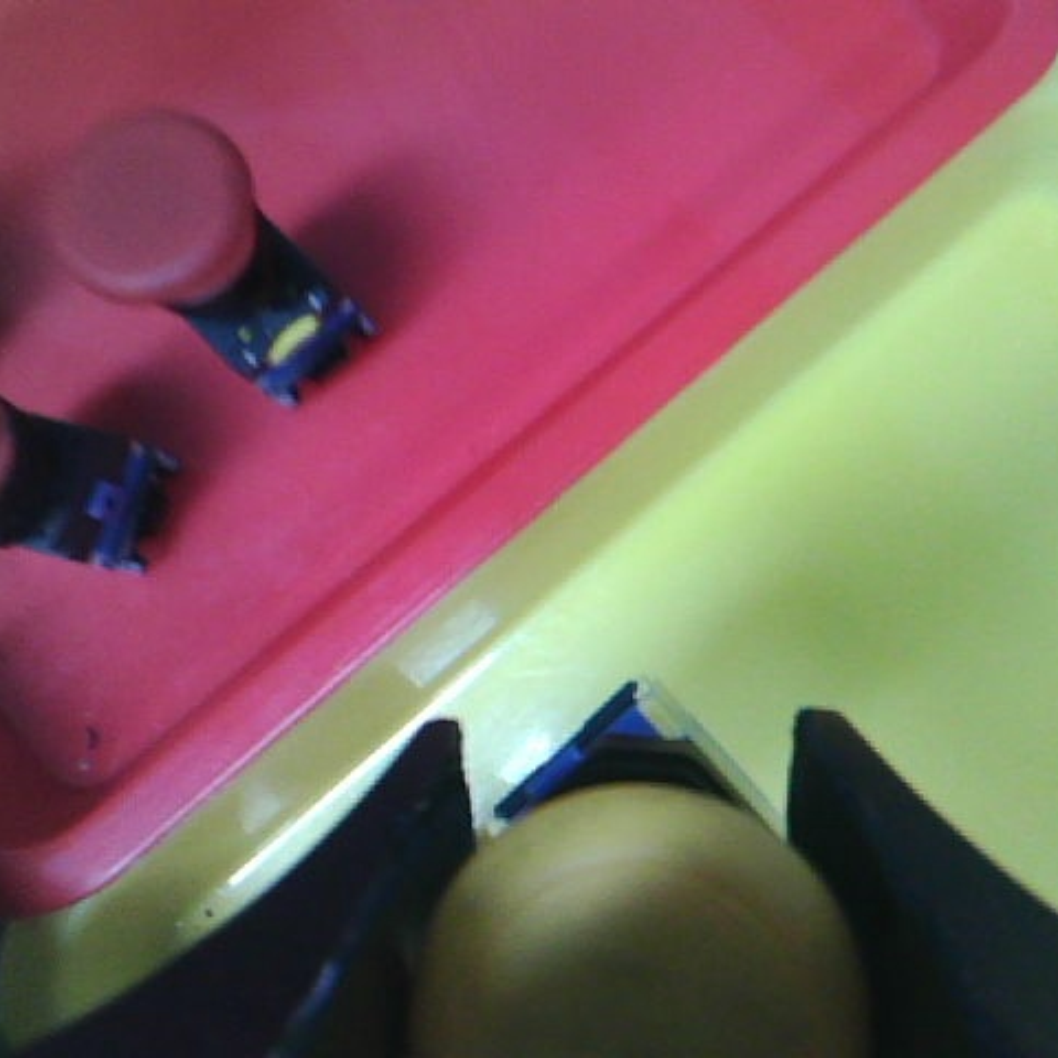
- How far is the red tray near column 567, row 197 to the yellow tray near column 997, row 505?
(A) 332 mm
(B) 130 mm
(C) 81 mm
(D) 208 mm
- B
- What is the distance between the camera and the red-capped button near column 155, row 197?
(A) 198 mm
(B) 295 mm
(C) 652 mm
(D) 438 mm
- A
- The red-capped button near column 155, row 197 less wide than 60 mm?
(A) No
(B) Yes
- B
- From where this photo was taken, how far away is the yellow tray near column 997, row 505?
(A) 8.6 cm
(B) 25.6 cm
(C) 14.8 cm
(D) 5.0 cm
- B
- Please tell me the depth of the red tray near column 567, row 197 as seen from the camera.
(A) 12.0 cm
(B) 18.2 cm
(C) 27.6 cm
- C
